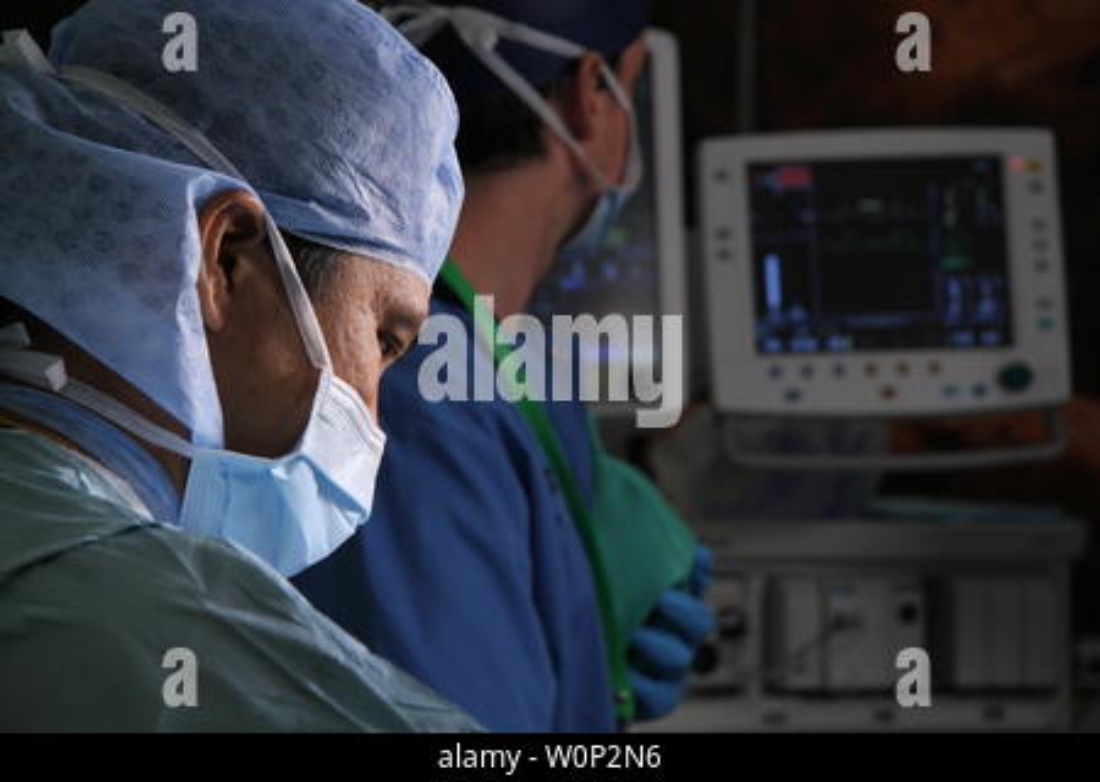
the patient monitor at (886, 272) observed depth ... 3.04 m
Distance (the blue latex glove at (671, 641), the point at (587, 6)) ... 0.53 m
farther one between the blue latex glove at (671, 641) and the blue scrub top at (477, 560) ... the blue latex glove
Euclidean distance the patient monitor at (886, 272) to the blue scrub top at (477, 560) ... 1.16 m
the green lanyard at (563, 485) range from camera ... 2.18 m
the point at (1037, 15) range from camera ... 3.75 m
